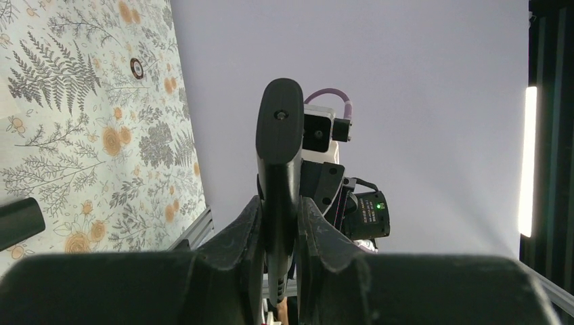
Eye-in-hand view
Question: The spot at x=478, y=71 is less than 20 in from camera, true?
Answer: Nope

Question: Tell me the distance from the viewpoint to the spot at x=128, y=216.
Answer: 18.9 in

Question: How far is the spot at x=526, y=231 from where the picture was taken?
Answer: 88.6 in

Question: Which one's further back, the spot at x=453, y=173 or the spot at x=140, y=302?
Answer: The spot at x=453, y=173

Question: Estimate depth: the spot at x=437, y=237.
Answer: 35.2 in

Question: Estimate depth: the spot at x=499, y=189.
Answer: 33.4 in

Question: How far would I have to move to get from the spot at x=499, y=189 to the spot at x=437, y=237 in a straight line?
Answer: 8.9 in

